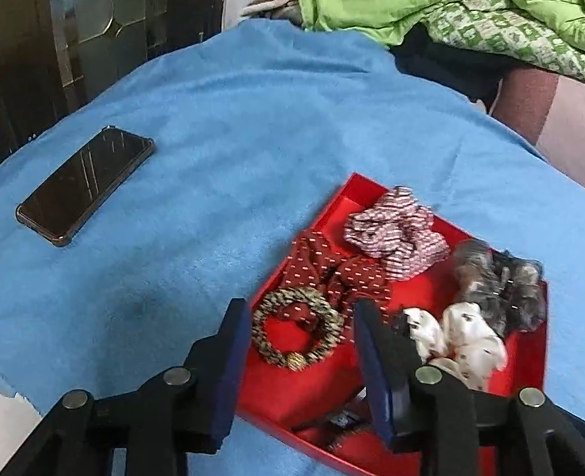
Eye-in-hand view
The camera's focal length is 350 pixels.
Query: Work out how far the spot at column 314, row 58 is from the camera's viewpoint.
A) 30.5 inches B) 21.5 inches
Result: B) 21.5 inches
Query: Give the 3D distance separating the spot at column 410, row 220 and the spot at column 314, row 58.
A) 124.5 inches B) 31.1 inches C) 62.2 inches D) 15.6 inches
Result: D) 15.6 inches
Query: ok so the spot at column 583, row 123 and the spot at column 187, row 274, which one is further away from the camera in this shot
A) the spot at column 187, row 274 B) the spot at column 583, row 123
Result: B) the spot at column 583, row 123
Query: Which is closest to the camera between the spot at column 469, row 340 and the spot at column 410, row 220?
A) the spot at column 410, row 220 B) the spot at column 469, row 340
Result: B) the spot at column 469, row 340
